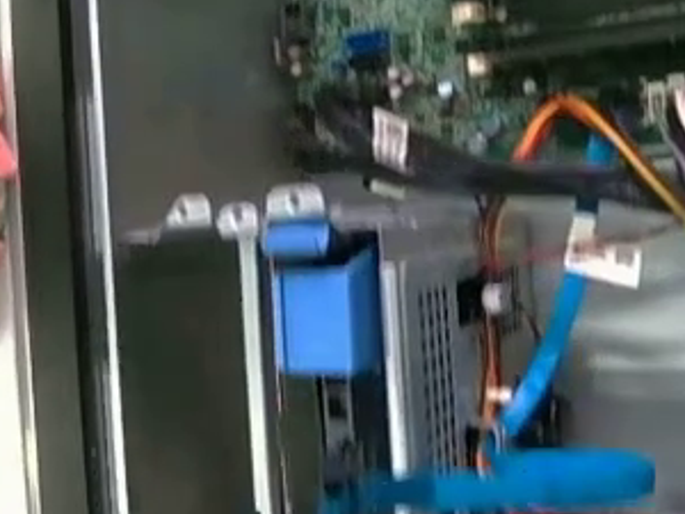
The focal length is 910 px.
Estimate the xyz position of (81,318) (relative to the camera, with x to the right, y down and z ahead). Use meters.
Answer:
(-0.073, 0.017, 0.255)

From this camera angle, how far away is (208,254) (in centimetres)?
33.7

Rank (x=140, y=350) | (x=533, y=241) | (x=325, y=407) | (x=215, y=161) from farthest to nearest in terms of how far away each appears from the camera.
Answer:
1. (x=533, y=241)
2. (x=215, y=161)
3. (x=140, y=350)
4. (x=325, y=407)

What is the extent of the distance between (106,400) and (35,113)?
0.084 meters

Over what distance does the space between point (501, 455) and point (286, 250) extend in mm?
95

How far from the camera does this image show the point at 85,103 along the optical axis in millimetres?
255

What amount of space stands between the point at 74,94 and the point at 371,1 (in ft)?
0.535

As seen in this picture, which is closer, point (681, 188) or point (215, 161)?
point (681, 188)

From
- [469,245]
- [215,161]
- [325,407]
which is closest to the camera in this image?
[325,407]

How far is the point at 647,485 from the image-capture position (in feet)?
0.688

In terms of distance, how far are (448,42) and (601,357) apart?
140 millimetres

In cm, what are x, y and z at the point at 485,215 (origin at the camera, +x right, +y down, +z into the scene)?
(4.8, -1.4, 30.6)

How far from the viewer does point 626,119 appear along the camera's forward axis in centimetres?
32.2

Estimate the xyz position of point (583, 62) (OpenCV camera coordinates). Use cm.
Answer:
(8.8, -7.1, 32.9)

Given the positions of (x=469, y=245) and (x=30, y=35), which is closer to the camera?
(x=30, y=35)

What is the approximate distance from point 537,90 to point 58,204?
18.5 cm

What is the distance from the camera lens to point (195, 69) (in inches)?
12.28

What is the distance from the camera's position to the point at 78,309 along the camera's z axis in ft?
0.835

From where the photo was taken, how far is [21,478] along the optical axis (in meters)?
0.515

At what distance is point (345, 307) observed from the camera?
0.234 metres

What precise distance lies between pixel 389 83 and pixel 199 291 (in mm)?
117

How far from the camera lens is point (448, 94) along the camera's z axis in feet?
1.167
